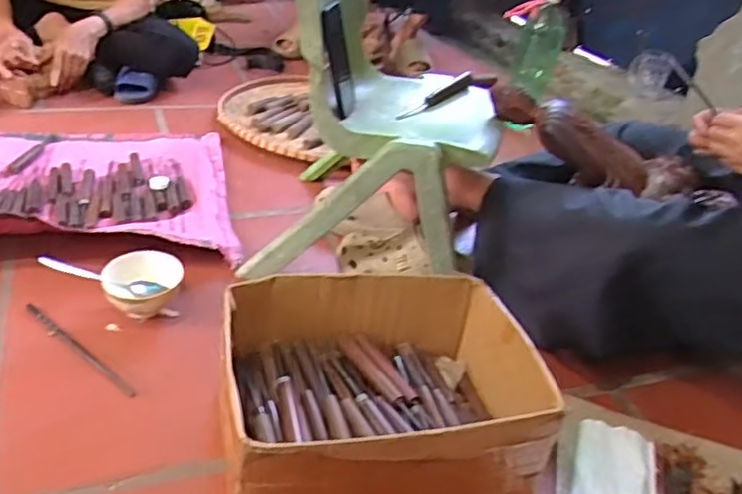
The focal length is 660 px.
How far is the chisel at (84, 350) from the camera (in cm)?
85.3
